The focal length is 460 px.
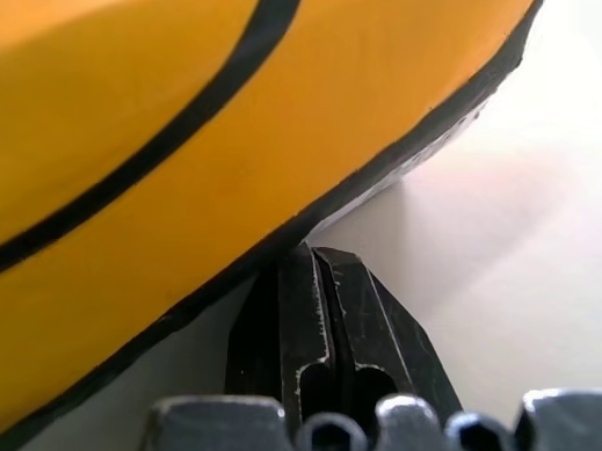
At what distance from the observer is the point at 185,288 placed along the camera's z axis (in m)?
0.062

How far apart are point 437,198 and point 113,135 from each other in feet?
0.274

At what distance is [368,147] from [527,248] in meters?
0.060

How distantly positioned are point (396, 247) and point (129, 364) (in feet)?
0.208

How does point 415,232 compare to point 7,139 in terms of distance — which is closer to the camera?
point 7,139

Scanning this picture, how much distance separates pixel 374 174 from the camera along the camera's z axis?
71 millimetres

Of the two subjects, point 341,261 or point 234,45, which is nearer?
point 234,45

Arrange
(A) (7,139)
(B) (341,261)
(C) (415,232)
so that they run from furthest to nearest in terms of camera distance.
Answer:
(C) (415,232)
(B) (341,261)
(A) (7,139)

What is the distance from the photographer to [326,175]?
0.065m

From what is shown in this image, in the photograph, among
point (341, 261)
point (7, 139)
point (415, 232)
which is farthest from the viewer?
point (415, 232)

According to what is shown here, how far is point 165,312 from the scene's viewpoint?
6.3 cm

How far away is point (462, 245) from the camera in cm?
10.7

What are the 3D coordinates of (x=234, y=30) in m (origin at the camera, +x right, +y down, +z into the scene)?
(-0.007, -0.021, 0.048)

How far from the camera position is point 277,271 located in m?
0.074

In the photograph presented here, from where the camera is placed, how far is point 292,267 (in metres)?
0.075

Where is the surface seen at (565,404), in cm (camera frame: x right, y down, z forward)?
(2.9, 2.0, 5.1)

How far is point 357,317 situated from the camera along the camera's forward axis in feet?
0.221

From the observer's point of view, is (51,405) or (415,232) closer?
(51,405)

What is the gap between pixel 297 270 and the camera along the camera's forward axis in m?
0.074

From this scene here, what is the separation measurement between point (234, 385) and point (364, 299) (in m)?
0.024

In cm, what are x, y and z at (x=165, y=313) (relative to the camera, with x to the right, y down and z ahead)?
(-1.9, 1.2, 6.3)

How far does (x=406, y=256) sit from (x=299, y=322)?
0.047m
